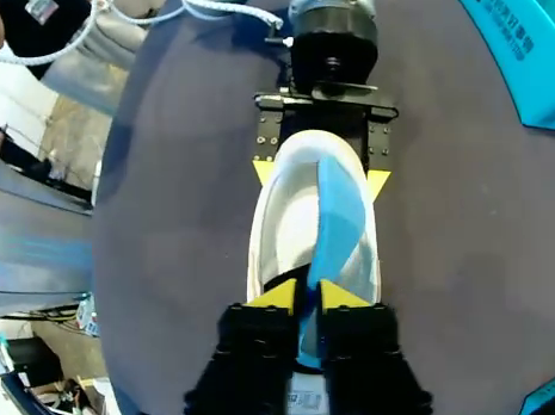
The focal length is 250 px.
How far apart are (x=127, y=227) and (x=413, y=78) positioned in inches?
16.80

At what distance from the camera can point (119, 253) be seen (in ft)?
0.977

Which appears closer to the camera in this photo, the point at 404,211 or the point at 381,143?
the point at 381,143

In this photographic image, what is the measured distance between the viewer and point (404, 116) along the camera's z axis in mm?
249

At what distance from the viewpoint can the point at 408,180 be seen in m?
0.237

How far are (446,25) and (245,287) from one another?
482 mm

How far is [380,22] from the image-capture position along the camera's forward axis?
27.9 centimetres

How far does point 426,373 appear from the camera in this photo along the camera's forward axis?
0.195m

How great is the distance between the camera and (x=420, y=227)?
0.226 meters

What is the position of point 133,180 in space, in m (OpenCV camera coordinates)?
(-0.205, -0.033, 0.312)

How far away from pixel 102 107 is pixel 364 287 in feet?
3.476

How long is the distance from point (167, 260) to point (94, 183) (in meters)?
0.925

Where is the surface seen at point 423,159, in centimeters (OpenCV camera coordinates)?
(15.7, -5.1, 23.7)

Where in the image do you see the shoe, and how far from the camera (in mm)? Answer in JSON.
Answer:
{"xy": [275, 223], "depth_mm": 174}

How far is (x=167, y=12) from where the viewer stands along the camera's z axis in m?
0.388

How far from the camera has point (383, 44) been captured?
271 millimetres

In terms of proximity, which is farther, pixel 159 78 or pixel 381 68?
pixel 159 78

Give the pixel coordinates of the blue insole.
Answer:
(338,211)

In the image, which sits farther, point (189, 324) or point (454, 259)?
point (189, 324)
